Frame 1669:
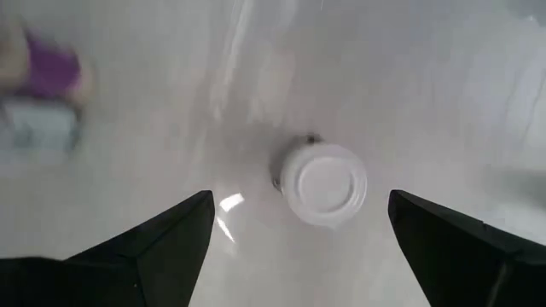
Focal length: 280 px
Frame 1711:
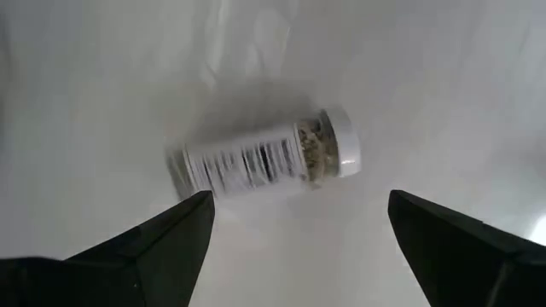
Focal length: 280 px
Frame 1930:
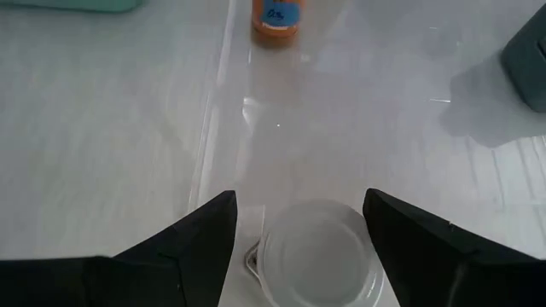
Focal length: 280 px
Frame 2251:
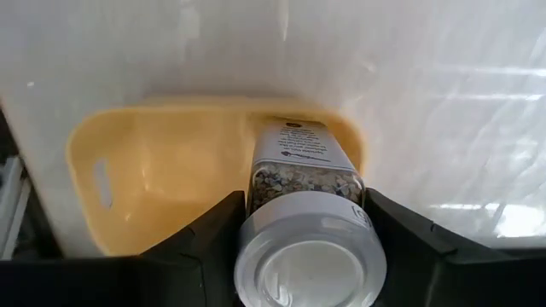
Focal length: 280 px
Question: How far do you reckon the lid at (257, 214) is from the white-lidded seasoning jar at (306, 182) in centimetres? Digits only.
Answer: 2.4

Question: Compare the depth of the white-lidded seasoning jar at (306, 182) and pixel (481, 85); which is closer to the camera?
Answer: white-lidded seasoning jar at (306, 182)

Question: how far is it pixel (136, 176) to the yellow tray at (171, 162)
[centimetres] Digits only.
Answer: 3.1

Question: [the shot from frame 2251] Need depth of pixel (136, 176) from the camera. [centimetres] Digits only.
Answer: 21.6

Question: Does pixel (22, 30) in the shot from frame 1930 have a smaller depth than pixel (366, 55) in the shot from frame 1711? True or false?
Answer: False

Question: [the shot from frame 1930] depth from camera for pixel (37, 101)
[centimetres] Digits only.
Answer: 21.0

